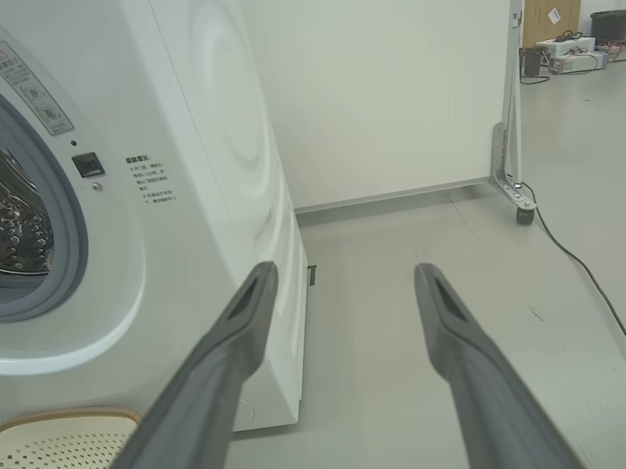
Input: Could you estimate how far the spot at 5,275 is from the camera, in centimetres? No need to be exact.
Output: 49 cm.
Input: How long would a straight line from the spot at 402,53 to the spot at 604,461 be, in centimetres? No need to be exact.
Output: Around 87 cm.
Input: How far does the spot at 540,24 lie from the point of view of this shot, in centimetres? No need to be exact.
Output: It's 266 cm away.
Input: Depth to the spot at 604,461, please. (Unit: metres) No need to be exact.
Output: Around 0.40 m.
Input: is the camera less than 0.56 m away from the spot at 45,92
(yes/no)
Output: yes
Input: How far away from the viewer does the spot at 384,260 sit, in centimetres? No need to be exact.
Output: 92 cm from the camera.
